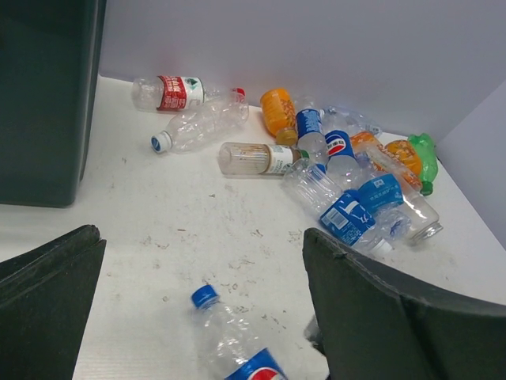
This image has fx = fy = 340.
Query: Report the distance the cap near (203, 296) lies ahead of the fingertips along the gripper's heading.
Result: It's 0.077 m.
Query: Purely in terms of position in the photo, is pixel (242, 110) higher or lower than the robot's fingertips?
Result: Pixel (242, 110) is higher in the photo.
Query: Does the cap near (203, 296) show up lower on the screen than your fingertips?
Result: Yes.
